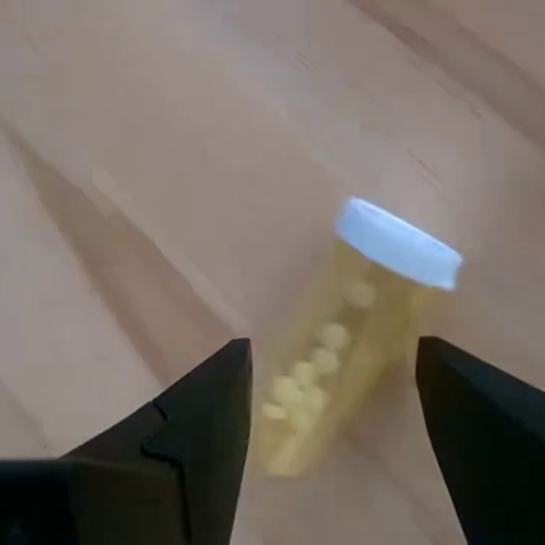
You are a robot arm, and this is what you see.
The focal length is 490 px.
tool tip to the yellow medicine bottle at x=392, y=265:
0.023 metres.
